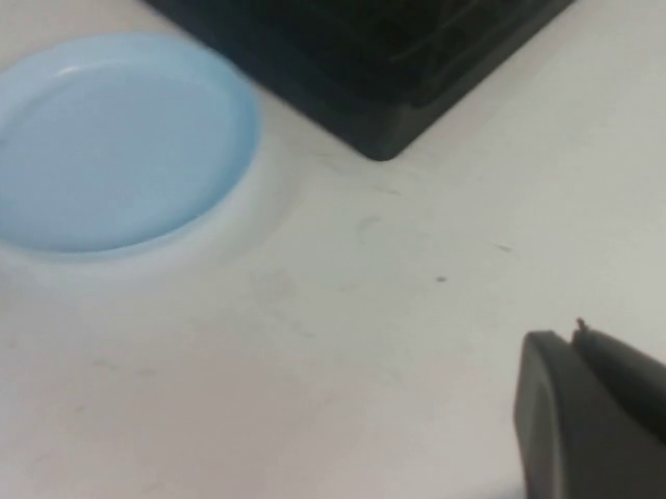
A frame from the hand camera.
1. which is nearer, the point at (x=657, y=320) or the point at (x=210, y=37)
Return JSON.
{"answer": "point at (x=657, y=320)"}
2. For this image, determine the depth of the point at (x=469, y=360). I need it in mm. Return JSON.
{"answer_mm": 341}
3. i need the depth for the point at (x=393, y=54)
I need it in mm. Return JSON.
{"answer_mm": 430}
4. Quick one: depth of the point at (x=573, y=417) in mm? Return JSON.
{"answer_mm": 84}
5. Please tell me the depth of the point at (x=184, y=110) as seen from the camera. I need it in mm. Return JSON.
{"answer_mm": 445}
